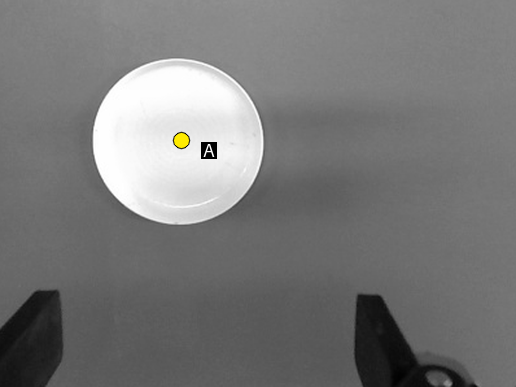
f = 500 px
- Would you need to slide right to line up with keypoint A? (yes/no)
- No
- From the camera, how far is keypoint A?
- I'd say 22.1 inches.
